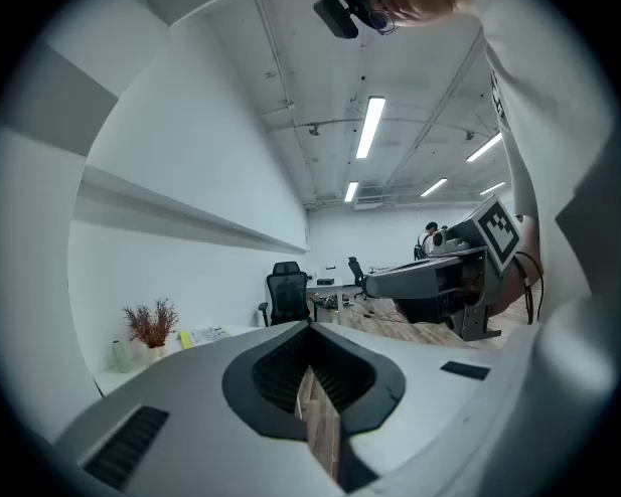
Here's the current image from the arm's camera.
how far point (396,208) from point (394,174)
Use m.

1.8 meters

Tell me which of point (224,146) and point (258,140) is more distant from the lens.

point (258,140)

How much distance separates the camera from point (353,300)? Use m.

3.8 meters

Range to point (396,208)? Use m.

5.3 meters

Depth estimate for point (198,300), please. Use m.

0.8 meters

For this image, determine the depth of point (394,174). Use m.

3.9 meters

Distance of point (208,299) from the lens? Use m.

0.9 meters

